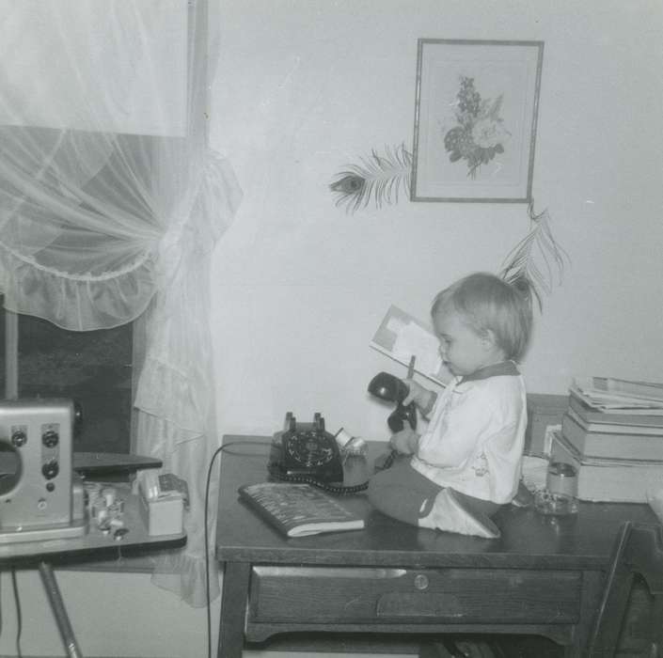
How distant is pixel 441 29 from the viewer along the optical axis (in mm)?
2244

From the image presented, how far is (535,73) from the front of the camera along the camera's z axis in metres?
2.27

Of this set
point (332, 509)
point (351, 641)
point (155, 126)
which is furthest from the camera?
point (351, 641)

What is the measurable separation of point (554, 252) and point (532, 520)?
0.80 metres

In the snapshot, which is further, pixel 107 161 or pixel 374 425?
pixel 374 425

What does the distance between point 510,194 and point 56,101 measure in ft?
3.83

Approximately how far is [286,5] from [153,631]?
174 cm

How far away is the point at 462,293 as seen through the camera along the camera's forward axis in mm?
1899

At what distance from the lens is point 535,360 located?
7.84ft

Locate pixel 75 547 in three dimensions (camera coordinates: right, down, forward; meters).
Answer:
(-0.50, 0.43, 1.68)

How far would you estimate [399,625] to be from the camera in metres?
1.70

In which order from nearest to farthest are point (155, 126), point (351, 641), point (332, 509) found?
point (332, 509), point (155, 126), point (351, 641)

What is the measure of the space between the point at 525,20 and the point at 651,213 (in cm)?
62

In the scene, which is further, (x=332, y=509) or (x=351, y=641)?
(x=351, y=641)

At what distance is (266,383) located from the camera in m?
2.36

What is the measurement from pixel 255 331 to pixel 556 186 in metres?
0.90

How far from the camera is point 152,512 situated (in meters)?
1.73

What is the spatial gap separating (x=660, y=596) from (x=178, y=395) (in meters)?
1.25

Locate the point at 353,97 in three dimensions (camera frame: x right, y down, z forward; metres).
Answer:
(0.06, -0.61, 2.26)

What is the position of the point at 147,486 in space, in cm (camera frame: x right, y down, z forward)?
(-38, 33, 178)

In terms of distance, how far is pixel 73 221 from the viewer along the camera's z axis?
206 centimetres

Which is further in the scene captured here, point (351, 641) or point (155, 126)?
point (351, 641)

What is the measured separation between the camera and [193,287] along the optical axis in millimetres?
2227
